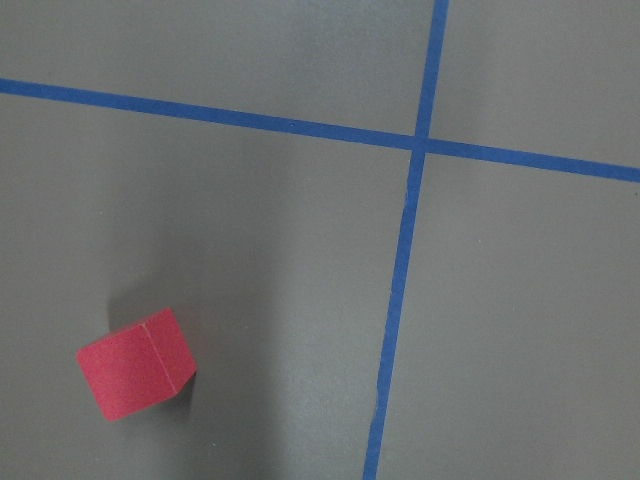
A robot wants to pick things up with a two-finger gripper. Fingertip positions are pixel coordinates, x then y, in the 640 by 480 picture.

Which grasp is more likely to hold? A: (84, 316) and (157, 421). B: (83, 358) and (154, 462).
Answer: A

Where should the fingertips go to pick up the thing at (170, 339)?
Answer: [[114, 308], [155, 411]]

